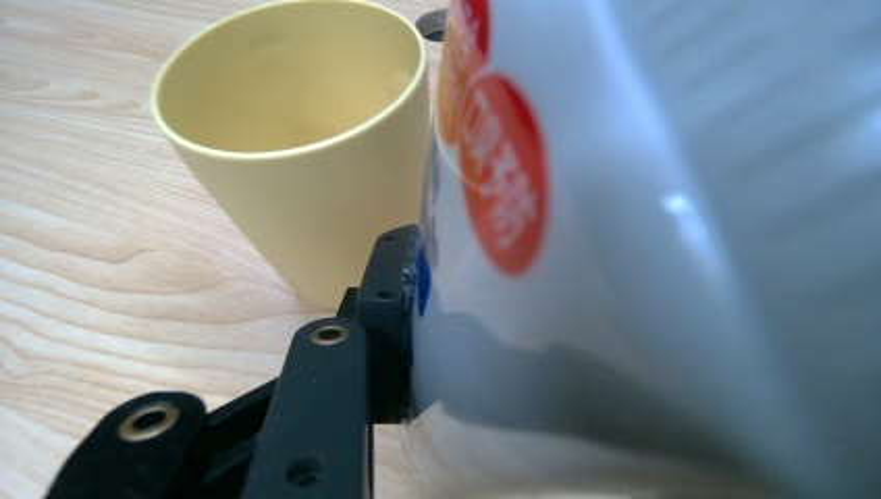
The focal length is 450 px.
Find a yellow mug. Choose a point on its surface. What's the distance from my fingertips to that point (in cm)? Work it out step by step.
Where the fingertips would meet: at (475, 275), depth ≈ 11.2 cm
Yellow mug: at (289, 104), depth ≈ 19.0 cm
Forward = object depth - fingertip depth = 19.0 - 11.2 = 7.8 cm
Right of the fingertips ≈ -7.2 cm
Down from the fingertips ≈ -6.7 cm
Distance = sqrt(forward^2 + right^2 + down^2) = sqrt(7.8^2 + (-7.2)^2 + (-6.7)^2) = 12.6 cm
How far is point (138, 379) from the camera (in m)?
0.190
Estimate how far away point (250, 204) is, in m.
0.134
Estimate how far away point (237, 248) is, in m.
0.227
